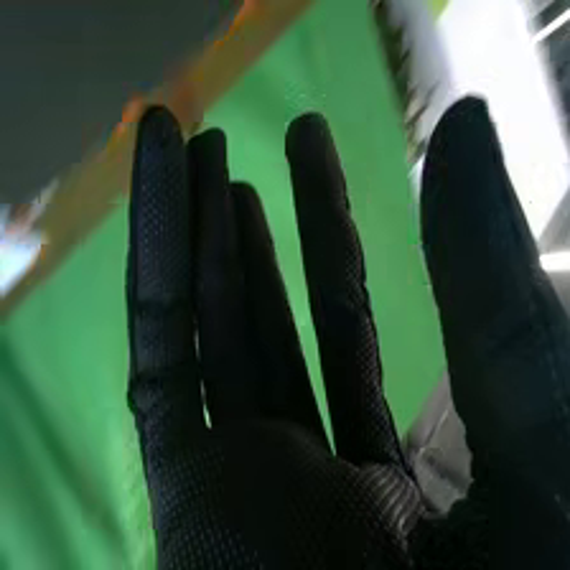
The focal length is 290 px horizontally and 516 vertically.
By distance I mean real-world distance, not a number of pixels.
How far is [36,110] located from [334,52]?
129.7cm

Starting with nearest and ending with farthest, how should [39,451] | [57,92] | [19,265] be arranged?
1. [57,92]
2. [19,265]
3. [39,451]

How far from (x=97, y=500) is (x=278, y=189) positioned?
3.453 ft

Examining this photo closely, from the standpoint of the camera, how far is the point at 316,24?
52.39 inches

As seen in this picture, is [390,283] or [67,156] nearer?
[67,156]

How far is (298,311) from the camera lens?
1394mm

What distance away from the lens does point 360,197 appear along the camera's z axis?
1.350 meters

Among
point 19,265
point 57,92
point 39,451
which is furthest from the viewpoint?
point 39,451

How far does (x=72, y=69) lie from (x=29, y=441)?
4.227 ft

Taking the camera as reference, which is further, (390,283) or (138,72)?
(390,283)

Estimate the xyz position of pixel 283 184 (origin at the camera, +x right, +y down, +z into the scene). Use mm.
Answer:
(-19, -260, 1351)

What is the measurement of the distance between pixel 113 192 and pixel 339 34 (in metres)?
1.198

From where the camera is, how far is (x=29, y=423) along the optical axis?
3.588ft

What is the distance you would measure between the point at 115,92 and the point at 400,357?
140.2cm

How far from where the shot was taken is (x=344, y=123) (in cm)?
133.6

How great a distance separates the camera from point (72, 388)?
3.741 ft

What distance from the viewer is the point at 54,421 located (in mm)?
1118

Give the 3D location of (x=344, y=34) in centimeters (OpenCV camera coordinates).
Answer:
(25.9, -63.6, 130.1)

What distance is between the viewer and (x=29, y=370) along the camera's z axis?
1.102m

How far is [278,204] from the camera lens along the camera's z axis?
1345mm

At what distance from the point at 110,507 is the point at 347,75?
1460mm

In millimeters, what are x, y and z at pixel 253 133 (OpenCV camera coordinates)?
(-159, -387, 1324)
